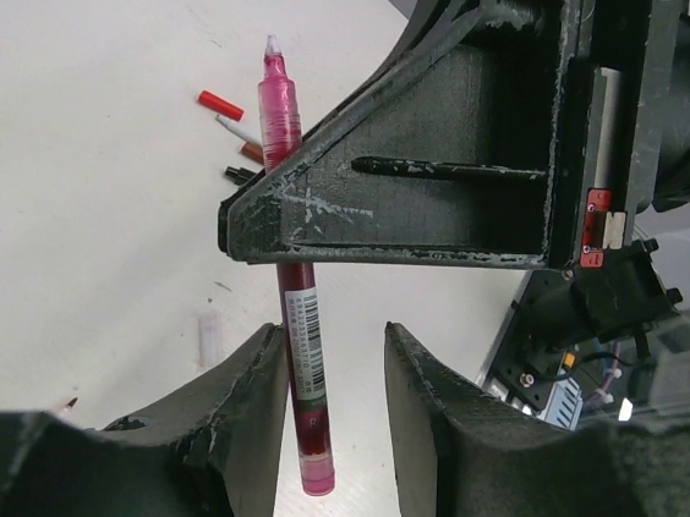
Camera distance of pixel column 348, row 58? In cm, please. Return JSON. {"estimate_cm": 57.9}
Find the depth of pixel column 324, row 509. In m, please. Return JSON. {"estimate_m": 0.345}
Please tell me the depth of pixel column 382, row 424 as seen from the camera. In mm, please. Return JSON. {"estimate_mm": 396}
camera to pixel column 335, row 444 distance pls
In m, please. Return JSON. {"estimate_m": 0.370}
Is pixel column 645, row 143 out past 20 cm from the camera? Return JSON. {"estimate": false}
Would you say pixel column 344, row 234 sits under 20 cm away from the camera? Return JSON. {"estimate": true}
